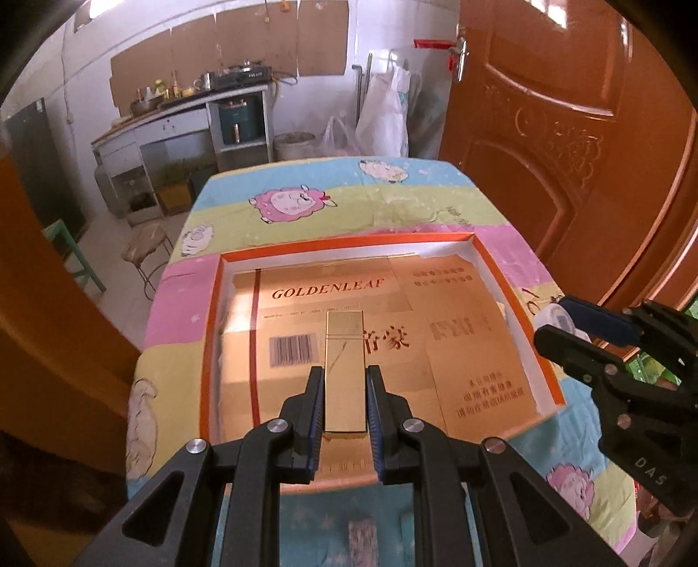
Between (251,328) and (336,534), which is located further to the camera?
(251,328)

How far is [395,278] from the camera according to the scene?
0.28 m

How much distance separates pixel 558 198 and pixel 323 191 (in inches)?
21.81

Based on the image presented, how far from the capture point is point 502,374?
21.7 centimetres

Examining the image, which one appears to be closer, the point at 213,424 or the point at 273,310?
the point at 213,424

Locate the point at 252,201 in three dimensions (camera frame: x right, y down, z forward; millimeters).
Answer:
(-150, -164, 387)

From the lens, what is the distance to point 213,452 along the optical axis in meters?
0.07

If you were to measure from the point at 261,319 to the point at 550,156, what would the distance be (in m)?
0.71

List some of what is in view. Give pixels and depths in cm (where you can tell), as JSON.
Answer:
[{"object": "shallow orange-rimmed cardboard tray", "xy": [210, 331], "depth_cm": 21.0}, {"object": "wooden door", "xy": [566, 130]}, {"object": "cartoon-sheep cloth", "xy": [332, 192], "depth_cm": 40.1}, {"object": "gold rectangular box", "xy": [343, 366], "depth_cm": 11.5}]

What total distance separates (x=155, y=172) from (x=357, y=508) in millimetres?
1986

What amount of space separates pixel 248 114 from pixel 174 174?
0.67 metres

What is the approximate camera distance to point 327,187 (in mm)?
413

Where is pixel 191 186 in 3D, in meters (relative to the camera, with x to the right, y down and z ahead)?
(-1.012, -0.771, 1.408)

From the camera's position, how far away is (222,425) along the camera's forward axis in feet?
0.60

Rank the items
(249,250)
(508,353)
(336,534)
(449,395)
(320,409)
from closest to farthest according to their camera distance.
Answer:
(320,409), (336,534), (449,395), (508,353), (249,250)

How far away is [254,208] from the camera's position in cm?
37.4

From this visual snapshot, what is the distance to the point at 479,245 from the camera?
28.9cm

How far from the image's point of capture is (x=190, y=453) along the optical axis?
0.06 meters
